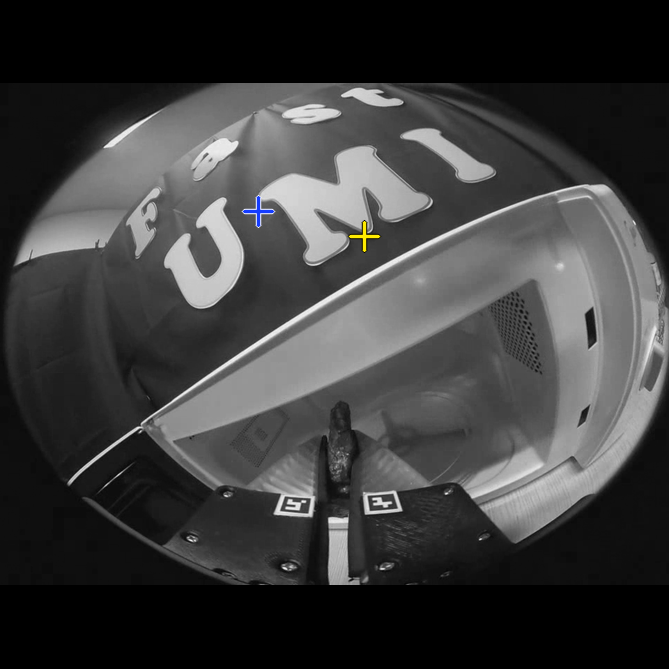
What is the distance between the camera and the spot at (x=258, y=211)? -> 48.2 centimetres
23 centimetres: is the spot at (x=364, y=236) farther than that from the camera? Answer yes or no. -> yes
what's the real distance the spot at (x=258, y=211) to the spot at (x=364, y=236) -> 28.6 centimetres
